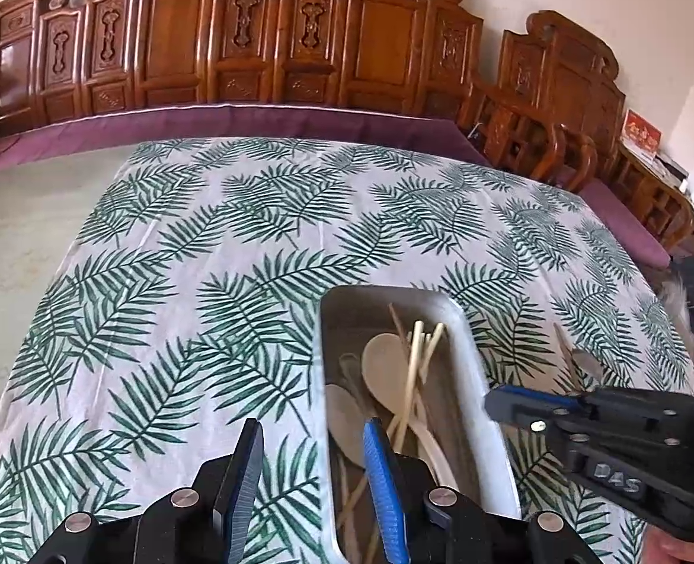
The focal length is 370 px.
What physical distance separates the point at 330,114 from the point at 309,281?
87.2cm

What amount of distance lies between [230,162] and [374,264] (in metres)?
0.29

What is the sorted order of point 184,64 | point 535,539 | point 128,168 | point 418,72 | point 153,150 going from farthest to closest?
point 418,72 → point 184,64 → point 153,150 → point 128,168 → point 535,539

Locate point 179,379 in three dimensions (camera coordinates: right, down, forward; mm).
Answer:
(-133, 75, 260)

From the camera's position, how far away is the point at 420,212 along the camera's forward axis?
501 mm

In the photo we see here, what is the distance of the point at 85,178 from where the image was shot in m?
0.46

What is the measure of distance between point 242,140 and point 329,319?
44.1cm

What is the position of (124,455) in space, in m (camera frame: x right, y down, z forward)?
(-0.160, 0.120, 0.205)

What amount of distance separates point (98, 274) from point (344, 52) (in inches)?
43.31

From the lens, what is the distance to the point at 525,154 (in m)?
0.87

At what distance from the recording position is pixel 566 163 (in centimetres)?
87.1

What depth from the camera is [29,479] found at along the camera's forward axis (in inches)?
6.50

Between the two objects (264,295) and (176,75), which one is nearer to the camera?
(264,295)

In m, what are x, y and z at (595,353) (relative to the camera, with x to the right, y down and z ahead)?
(0.313, 0.074, 0.374)

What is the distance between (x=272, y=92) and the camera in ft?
3.62

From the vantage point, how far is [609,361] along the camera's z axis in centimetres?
37.0

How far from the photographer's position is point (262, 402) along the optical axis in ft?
0.85

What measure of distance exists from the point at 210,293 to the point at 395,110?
110.8cm

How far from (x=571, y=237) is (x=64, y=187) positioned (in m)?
0.86

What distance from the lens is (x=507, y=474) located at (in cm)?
19.7

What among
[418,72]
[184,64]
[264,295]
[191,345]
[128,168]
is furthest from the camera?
[418,72]

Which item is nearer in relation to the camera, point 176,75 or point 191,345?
point 191,345

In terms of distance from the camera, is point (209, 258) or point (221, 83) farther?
point (221, 83)
